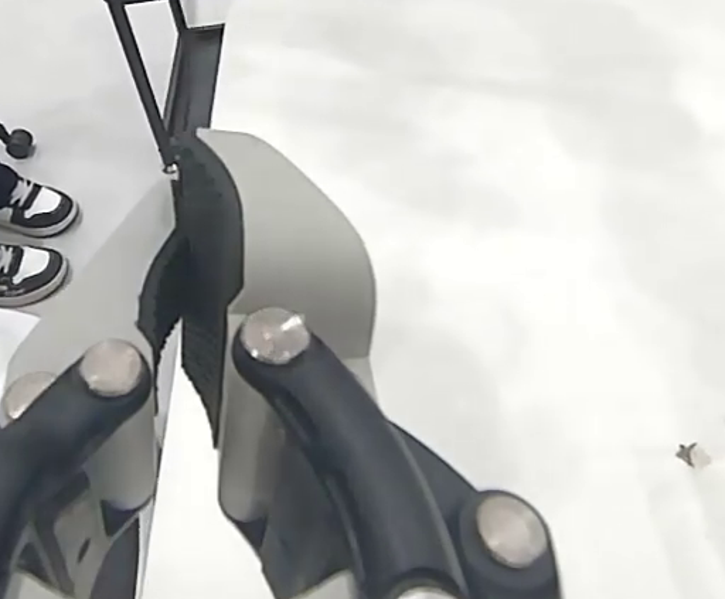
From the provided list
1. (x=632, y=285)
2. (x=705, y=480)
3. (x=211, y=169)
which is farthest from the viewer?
(x=632, y=285)

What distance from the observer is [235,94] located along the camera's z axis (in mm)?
473

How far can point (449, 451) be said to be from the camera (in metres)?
0.355

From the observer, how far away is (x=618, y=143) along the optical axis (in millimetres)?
440

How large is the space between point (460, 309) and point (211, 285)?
0.296m

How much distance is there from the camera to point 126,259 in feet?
0.324

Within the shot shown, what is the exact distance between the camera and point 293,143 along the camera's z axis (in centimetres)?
44.8

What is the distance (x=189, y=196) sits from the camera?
0.107 m

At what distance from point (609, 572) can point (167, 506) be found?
0.188 m

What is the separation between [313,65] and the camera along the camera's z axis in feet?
1.585

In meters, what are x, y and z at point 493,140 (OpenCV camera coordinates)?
(0.081, -0.096, 0.445)

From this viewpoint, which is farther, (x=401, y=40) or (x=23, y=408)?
(x=401, y=40)

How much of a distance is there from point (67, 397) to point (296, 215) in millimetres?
39

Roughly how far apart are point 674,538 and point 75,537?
30.8cm

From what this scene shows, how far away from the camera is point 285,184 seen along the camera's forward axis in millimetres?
102

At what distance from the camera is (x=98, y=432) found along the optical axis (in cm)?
7.7

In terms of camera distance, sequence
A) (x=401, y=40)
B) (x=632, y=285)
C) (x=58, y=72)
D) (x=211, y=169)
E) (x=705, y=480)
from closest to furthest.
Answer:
1. (x=211, y=169)
2. (x=705, y=480)
3. (x=632, y=285)
4. (x=401, y=40)
5. (x=58, y=72)

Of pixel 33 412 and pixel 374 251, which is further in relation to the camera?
pixel 374 251

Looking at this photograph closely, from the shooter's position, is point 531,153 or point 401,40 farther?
point 401,40

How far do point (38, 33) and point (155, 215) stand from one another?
1.622 metres

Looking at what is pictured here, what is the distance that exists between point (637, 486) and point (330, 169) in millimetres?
225

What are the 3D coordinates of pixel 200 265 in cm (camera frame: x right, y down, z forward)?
(-2.5, -0.4, 10.6)

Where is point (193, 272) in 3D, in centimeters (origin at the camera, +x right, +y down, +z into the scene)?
(-2.6, -0.3, 10.7)
